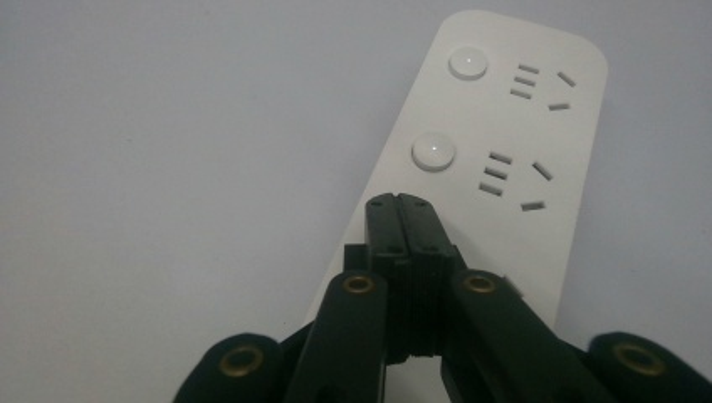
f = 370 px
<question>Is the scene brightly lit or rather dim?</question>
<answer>Rather dim</answer>
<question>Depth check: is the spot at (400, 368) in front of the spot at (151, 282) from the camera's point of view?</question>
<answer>Yep.</answer>
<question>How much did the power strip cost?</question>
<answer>Can't tell from the photo</answer>
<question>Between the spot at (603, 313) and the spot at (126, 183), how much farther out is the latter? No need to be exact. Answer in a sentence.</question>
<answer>Depth difference is 3cm.</answer>
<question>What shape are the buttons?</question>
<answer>Round</answer>
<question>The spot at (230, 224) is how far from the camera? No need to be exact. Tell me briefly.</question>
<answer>Estimated at 15cm.</answer>
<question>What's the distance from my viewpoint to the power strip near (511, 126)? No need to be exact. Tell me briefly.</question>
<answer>13cm or so.</answer>
